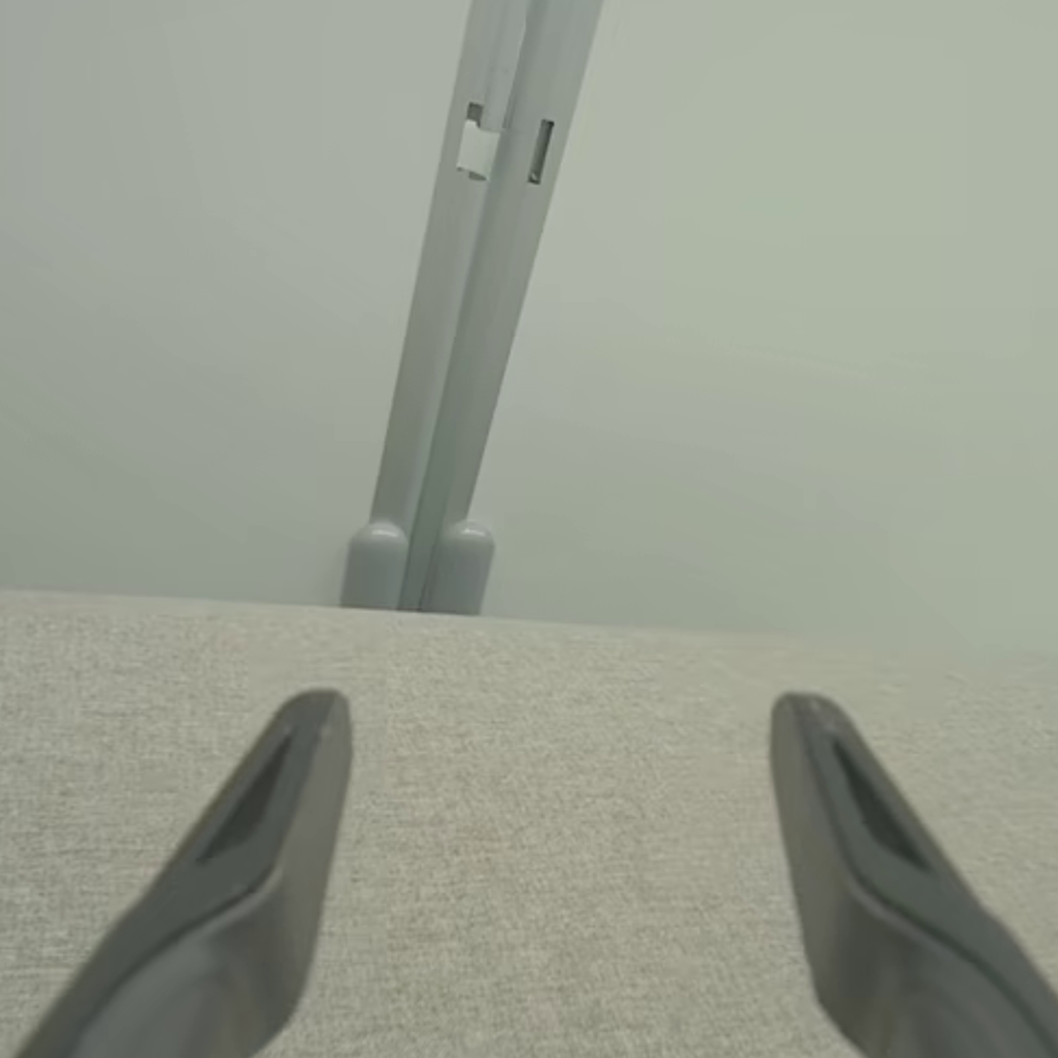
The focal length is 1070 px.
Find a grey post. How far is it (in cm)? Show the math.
Pixel: (483, 248)
Endpoints: (419, 249), (532, 273)
Size in pixels = sqrt((532 - 419)**2 + (273 - 249)**2) = 116 px
Actual size ~ 6.9 cm
Depth = focal length * actual size / size in pixels = 1070 * 6.9 / 116 = 63.6 cm
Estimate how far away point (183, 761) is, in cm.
27.2
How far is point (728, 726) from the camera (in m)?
0.359
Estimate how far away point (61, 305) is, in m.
0.543
